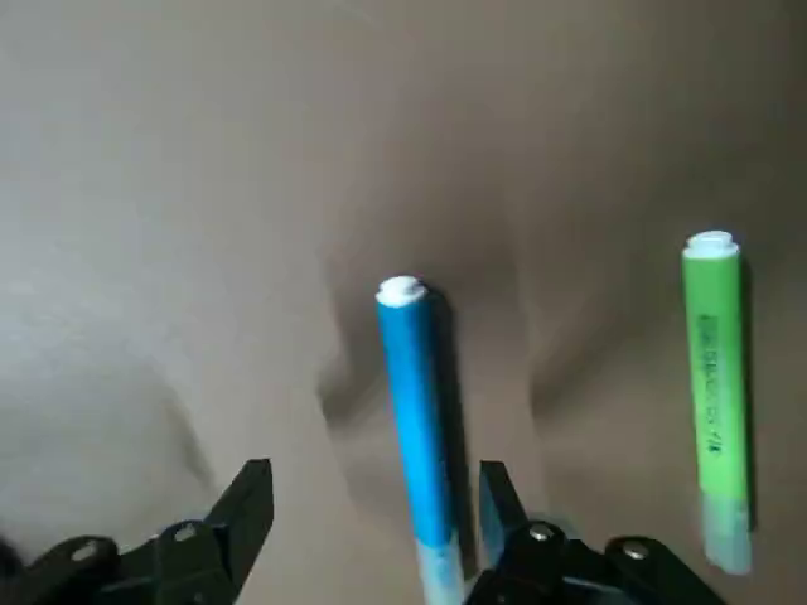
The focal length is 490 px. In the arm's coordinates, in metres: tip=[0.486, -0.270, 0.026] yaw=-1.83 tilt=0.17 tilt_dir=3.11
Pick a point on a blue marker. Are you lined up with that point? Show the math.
Blue marker: pixel (418, 416)
Going straight down, the gripper lands at: (379, 442)
Error right in the image ≈ 0.012 m
Error up in the image ≈ 0.016 m
Image right, in the arm's axes = (cos(yaw), sin(yaw)) = (cos(-1.83), sin(-1.83)) = (-0.256, -0.967)
Image up, in the arm's axes = (-sin(yaw), cos(yaw)) = (0.967, -0.256)
Move = error right × image right + error up × image up = 0.012 × (-0.256, -0.967) + 0.016 × (0.967, -0.256) = (0.012, -0.016) m
Goal = tip + move = (0.486, -0.270) + (0.012, -0.016) = (0.498, -0.286) m
Length of the move = √(0.012² + (-0.016)²) = 0.02000 m
Lined up (within 0.02 m)? 0.02000 ≥ 0.02, so no
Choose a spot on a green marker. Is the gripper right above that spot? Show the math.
Green marker: pixel (714, 392)
Going straight down, the gripper lands at: (379, 442)
Error right in the image ≈ 0.113 m
Error up in the image ≈ 0.021 m
Image right, in the arm's axes = (cos(yaw), sin(yaw)) = (cos(-1.83), sin(-1.83)) = (-0.256, -0.967)
Image up, in the arm's axes = (-sin(yaw), cos(yaw)) = (0.967, -0.256)
Move = error right × image right + error up × image up = 0.113 × (-0.256, -0.967) + 0.021 × (0.967, -0.256) = (-0.009, -0.115) m
Goal = tip + move = (0.486, -0.270) + (-0.009, -0.115) = (0.477, -0.385) m
Length of the move = √((-0.009)² + (-0.115)²) = 0.115 m
Lined up (within 0.02 m)? 0.115 ≥ 0.02, so no
